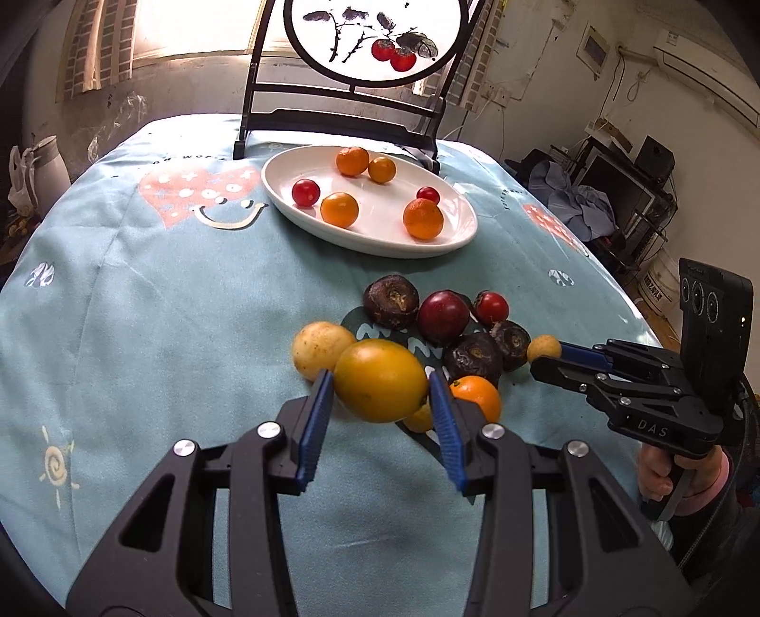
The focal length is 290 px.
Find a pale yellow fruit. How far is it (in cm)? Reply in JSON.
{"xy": [316, 349], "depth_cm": 15.5}
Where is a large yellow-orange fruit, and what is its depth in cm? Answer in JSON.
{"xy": [375, 394], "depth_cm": 11.0}
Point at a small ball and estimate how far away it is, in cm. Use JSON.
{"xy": [543, 348], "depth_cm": 17.2}
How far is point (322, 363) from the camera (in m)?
0.15
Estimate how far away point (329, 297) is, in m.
0.22
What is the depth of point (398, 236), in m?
0.30
